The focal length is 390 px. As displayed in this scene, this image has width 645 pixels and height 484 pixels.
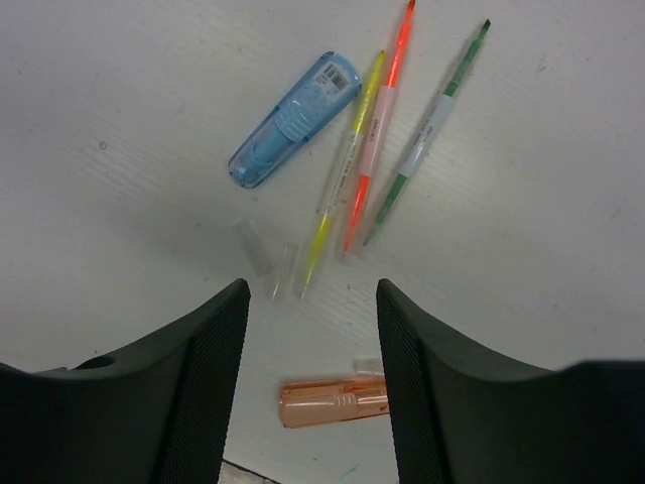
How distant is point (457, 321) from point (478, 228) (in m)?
0.060

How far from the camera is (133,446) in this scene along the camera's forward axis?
0.209 ft

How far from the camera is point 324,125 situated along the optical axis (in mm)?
208

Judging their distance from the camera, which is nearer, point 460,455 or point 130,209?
point 460,455

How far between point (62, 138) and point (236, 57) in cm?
10.3

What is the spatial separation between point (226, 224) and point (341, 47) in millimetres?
115

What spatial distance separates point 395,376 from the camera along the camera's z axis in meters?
0.114

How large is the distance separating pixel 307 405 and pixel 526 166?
194 mm

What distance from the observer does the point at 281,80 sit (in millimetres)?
210

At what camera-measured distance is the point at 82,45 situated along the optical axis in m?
0.200

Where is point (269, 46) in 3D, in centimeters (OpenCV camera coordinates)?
(-3.1, -10.5, 20.6)

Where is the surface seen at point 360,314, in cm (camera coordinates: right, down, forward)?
(1.9, 4.2, 24.1)

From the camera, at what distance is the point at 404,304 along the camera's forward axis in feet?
0.400

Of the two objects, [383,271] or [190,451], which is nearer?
[190,451]

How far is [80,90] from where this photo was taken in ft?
0.671

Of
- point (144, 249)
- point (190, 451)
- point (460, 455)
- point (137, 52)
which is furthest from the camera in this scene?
point (144, 249)

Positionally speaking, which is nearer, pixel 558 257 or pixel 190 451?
pixel 190 451

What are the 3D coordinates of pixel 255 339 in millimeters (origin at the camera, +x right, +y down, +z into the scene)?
(-45, 58, 240)

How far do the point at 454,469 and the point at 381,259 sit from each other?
17.0cm

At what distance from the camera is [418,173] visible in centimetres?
22.6

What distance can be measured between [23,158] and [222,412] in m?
0.191

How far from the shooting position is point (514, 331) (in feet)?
0.823

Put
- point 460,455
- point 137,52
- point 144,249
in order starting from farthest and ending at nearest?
point 144,249 → point 137,52 → point 460,455
